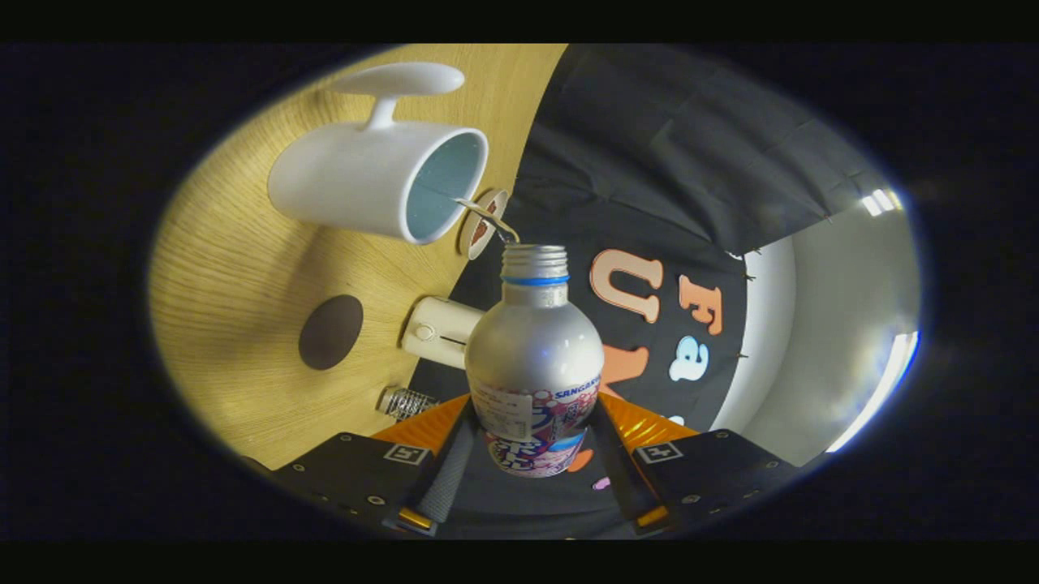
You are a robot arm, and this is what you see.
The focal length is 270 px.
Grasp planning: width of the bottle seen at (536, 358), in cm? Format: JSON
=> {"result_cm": 6}
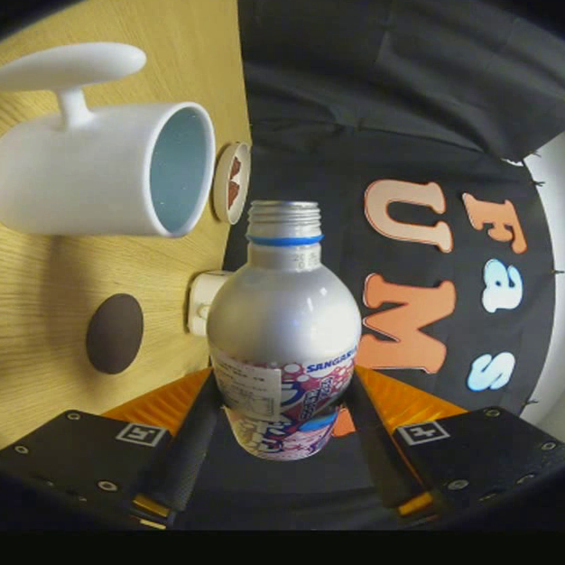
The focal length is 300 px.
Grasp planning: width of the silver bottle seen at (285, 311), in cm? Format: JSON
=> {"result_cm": 6}
